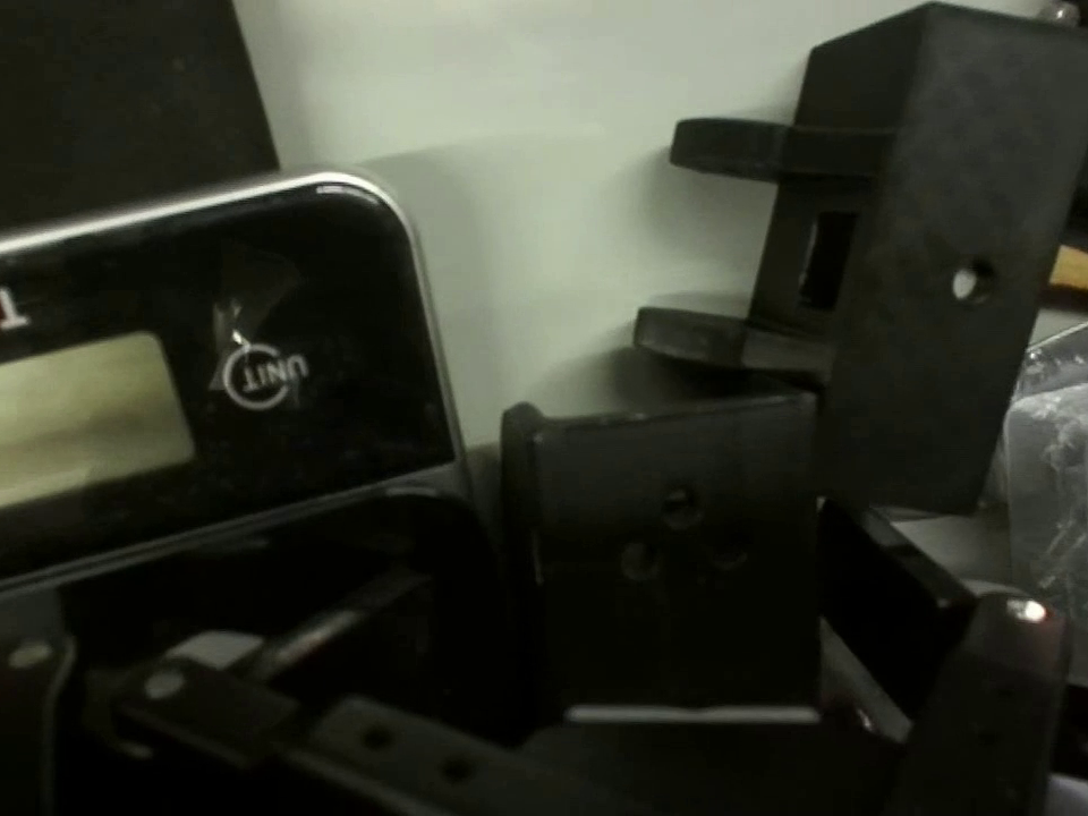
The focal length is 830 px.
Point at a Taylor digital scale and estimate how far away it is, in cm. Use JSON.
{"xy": [28, 406], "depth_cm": 12.9}
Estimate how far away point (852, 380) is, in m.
0.131
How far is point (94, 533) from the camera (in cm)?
13.4
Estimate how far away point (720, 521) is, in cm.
12.8
